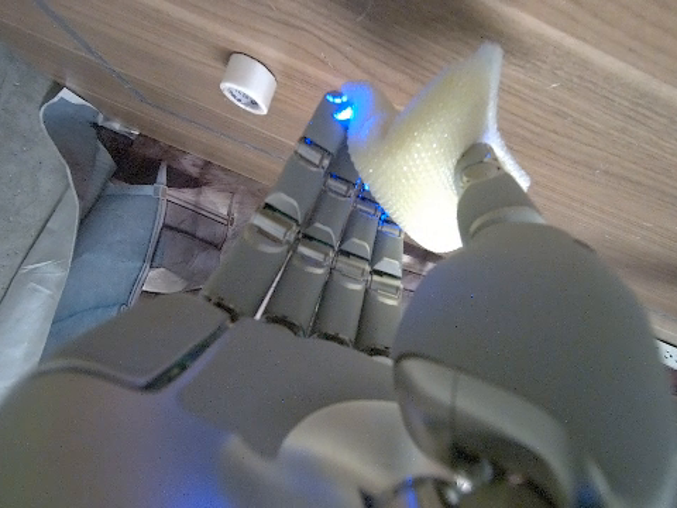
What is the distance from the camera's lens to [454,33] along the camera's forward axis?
6.41 inches

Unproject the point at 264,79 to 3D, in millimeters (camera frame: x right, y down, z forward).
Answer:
(-60, -132, 269)

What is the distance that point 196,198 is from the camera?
751mm

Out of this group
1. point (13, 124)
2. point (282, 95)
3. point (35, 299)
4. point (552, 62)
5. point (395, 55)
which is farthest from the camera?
point (35, 299)

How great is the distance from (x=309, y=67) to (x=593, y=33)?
17.6cm

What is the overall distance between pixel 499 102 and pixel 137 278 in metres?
0.794

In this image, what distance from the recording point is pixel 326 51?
21.9cm

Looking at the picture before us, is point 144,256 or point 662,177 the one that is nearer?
point 662,177

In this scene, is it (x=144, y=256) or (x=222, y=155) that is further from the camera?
(x=144, y=256)

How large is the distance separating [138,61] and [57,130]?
16.47 inches

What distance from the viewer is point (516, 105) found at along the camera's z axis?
0.191m

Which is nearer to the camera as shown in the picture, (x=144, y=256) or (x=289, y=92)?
(x=289, y=92)

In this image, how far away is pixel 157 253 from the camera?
75.8cm

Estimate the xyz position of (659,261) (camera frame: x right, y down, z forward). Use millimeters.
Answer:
(340, 8, 312)

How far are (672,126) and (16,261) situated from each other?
946mm

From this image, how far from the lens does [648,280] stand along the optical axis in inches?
14.64

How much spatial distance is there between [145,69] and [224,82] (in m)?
0.177

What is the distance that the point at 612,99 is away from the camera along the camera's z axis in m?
0.159

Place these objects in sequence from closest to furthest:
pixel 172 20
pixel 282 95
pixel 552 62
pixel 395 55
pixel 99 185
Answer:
1. pixel 552 62
2. pixel 395 55
3. pixel 172 20
4. pixel 282 95
5. pixel 99 185

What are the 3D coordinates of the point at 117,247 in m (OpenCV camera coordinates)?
(-0.469, -0.011, 0.708)

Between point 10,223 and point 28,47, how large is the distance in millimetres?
319

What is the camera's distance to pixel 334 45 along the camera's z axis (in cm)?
21.0

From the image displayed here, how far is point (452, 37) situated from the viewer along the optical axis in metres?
0.166
